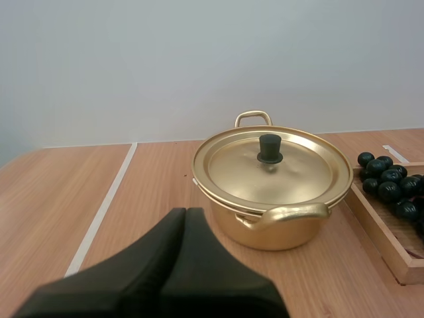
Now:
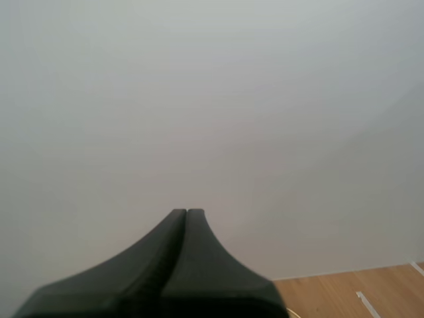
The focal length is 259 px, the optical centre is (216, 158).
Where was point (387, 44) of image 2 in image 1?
out of view
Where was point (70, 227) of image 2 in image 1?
[33, 40]
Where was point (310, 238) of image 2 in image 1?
[336, 80]
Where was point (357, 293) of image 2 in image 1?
[384, 146]
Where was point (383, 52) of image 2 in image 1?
out of view
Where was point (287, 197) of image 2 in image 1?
[315, 13]
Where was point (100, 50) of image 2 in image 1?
out of view
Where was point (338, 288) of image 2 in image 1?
[361, 142]
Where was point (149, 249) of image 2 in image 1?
on the gripper
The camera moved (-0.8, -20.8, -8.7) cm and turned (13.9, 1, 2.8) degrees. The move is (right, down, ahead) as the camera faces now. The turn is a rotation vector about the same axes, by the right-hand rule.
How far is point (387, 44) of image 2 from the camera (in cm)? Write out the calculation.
In image 1: out of view, so can't triangulate
Estimated depth ~ 44.5 cm
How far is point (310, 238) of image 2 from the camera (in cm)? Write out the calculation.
In image 1: (336, 80)
Lens distortion: small
With the camera's turn undone = (336, 80) rotated by (-13.9, -1, -2.8) degrees = (323, 140)
Parallax in y = 140 - 238 = -98 px
Pixels from centre = 140 - 158 = -18 px
Depth = (focal length * move down - pixels from centre * move ahead) / parallax = (259 * (-20.8) - (-18) * (-8.7)) / (-98) = (-5387.2 - 156.6) / (-98) = -5543.8 / (-98) = 56.6 cm
